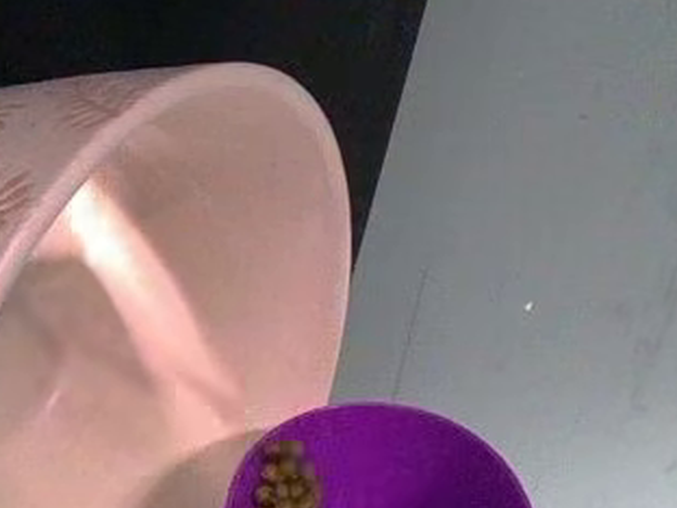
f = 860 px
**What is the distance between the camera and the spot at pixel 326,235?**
The spot at pixel 326,235 sits about 20.7cm away.

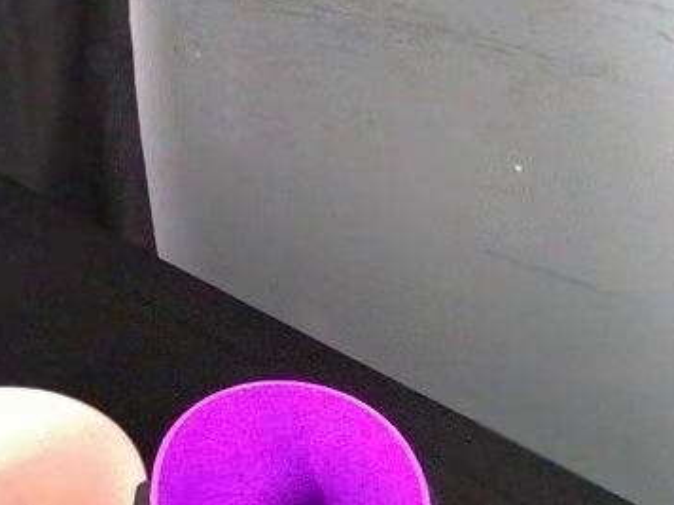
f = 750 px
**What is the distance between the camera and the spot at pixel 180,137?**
The spot at pixel 180,137 sits about 95.6cm away.

